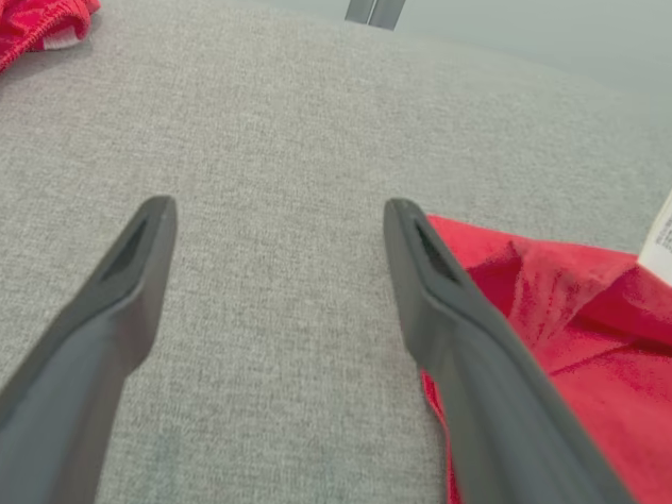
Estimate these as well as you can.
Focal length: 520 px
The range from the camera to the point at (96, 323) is 7.3 cm.
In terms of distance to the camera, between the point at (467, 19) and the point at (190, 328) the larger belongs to the point at (467, 19).
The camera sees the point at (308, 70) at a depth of 31.2 cm.
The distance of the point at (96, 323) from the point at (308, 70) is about 27.0 cm.
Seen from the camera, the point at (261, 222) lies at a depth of 21.8 cm.
